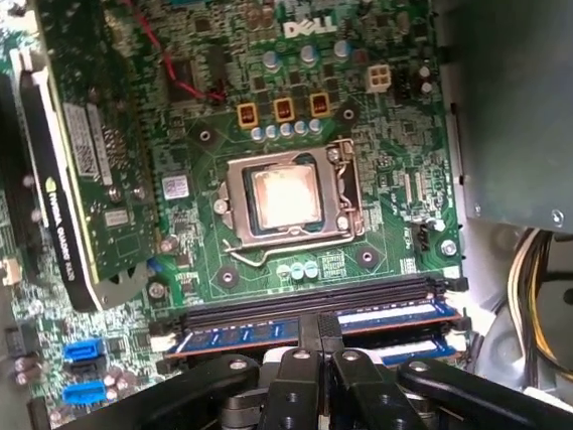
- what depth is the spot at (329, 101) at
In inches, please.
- 8.1 inches.
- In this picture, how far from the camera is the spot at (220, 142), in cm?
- I'd say 20.8 centimetres.
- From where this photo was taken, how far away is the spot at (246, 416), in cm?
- Close to 10.8 centimetres.
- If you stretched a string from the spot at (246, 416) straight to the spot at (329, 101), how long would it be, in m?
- Roughly 0.154 metres.
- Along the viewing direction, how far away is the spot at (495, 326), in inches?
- About 8.8 inches.
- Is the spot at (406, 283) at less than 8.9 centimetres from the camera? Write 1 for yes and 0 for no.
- 0
